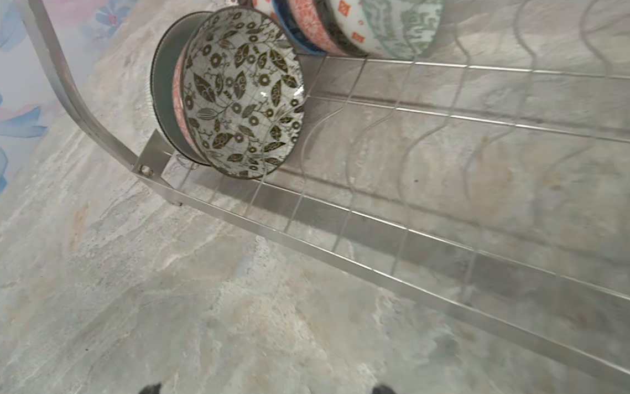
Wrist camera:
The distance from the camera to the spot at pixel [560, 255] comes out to 9.7 inches.
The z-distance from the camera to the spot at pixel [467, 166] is 11.4 inches.
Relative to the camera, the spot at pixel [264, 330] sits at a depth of 11.0 inches.
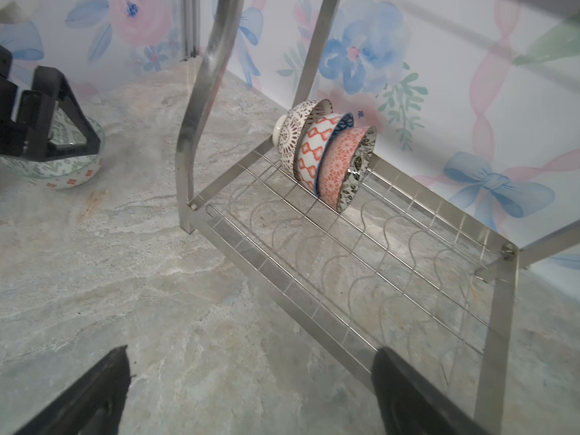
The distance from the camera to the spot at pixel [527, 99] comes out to 15.9 inches.
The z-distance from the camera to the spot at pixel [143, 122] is 16.9 inches.
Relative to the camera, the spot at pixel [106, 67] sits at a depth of 19.2 inches.
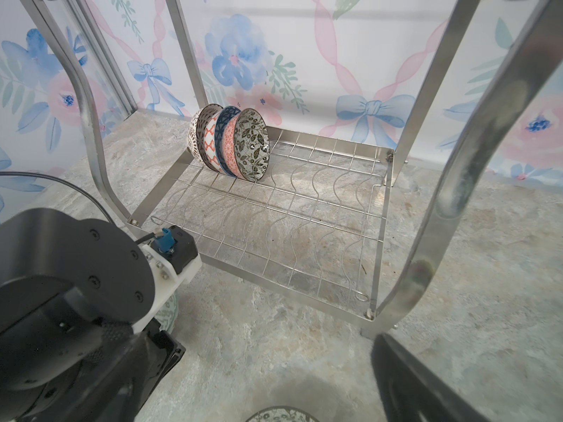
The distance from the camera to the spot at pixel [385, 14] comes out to 15.3 inches.
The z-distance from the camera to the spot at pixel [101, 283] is 4.0 inches.
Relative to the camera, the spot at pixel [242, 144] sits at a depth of 18.1 inches.
